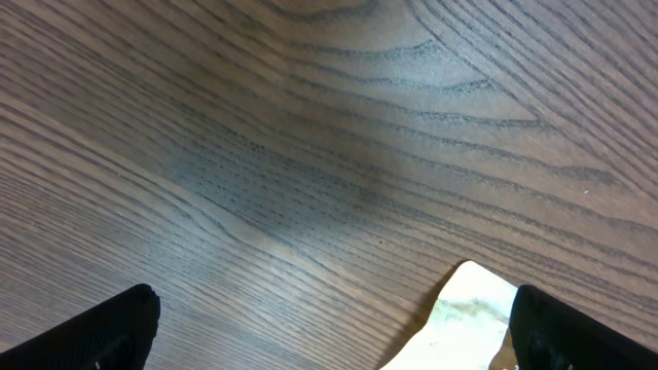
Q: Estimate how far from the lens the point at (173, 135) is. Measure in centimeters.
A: 16.3
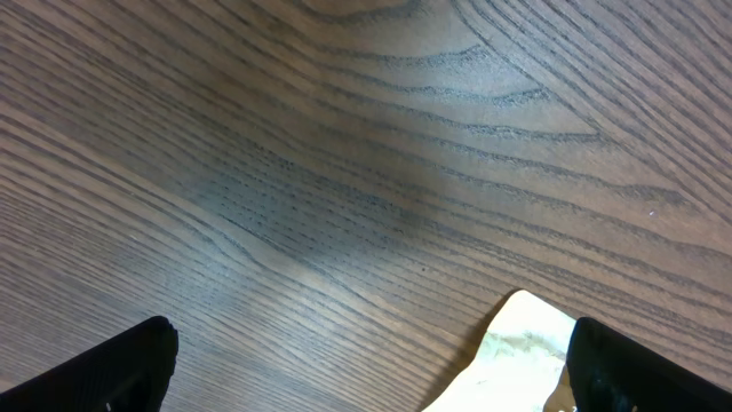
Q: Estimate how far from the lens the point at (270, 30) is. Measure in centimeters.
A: 14.5
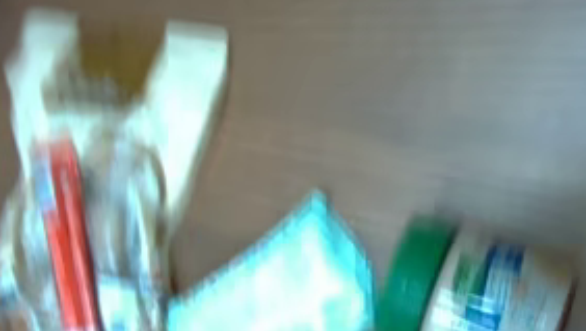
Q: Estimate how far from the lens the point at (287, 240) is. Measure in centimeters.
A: 39.6
